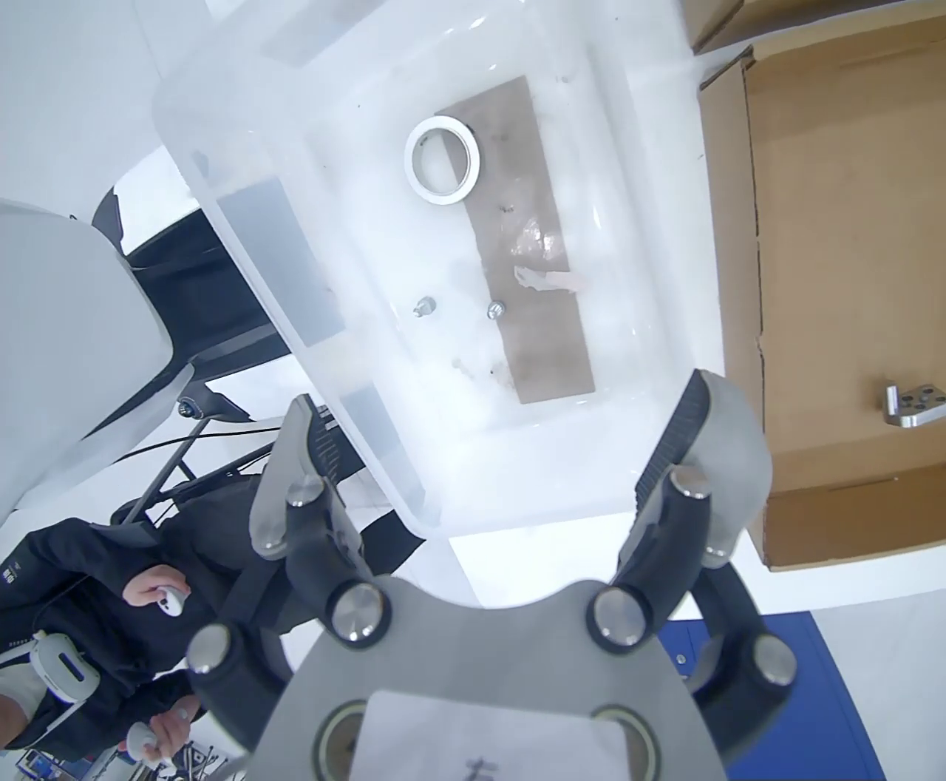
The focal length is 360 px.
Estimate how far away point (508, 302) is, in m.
0.264
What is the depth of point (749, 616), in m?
0.072
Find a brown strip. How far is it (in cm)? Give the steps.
Position in the image: (533, 221)
Edges: (483, 92), (553, 399)
Size in the image = √((553 − 483)² + (399 − 92)²) = 315 px
True size ≈ 21.5 cm
Distance = focal length × true size / size in the image = 360 × 21.5 / 315 = 24.6 cm
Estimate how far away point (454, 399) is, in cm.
30.7
